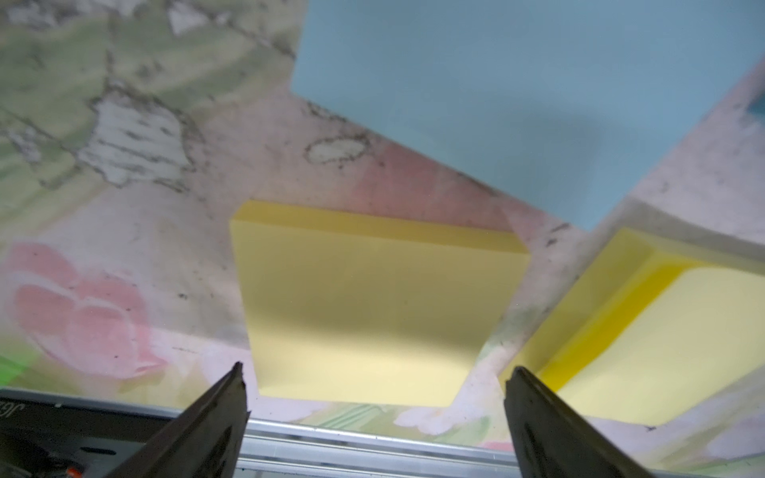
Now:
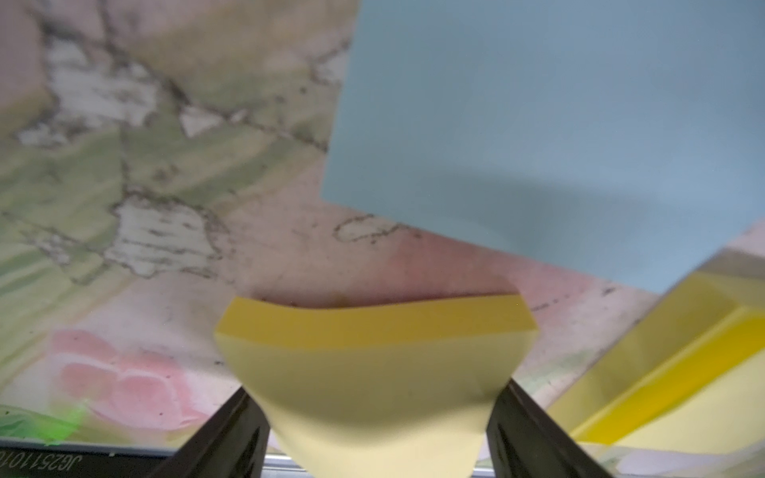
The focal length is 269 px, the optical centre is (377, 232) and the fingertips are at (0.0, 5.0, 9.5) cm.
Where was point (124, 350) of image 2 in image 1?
[85, 272]
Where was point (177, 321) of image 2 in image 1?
[144, 241]
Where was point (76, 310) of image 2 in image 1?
[40, 220]
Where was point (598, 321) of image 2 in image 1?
[543, 275]
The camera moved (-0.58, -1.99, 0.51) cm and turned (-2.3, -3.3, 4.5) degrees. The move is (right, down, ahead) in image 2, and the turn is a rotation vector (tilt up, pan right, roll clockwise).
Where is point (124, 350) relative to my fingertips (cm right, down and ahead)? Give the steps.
Same point in image 1: (85, 272)
Lens distortion: small
With the camera's turn undone = (85, 272) rotated by (2.3, 3.3, -4.5) degrees = (122, 280)
Shift in y = 280 - 350 = -70 px
Pixels from centre = 280 - 232 = 48 px
Depth = (focal length · move down - pixels from centre · move ahead) / shift = (269 · (-1.99) - 48 · 0.51) / (-70) = (-535.31 - 24.48) / (-70) = -559.79 / (-70) = 8.0 cm
Right of the camera ≈ -7.5 cm
Down from the camera ≈ 3.3 cm
Offset = (right, down, depth) - fingertips = (-7.5, 3.3, 8.0) - (0.0, 5.0, 9.5) = (-7.5, -1.7, -1.5) cm
Is that point where the fingertips would close? no
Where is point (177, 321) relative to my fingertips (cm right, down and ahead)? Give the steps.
Same point in image 1: (144, 241)
Lens distortion: small
With the camera's turn undone = (144, 241) rotated by (2.3, 3.3, -4.5) degrees = (171, 247)
Shift in y = 247 - 321 = -74 px
Pixels from centre = 247 - 232 = 15 px
Depth = (focal length · move down - pixels from centre · move ahead) / shift = (269 · (-1.99) - 15 · 0.51) / (-74) = (-535.31 - 7.65) / (-74) = -542.96 / (-74) = 7.3 cm
Right of the camera = (x - centre x) · depth / focal length = (177 - 377) · 7.3 / 269 = -5.4 cm
Down from the camera = (y - centre y) · depth / focal length = (321 - 232) · 7.3 / 269 = 2.4 cm
Offset = (right, down, depth) - fingertips = (-5.4, 2.4, 7.3) - (0.0, 5.0, 9.5) = (-5.4, -2.6, -2.2) cm
Is that point where the fingertips would close? no
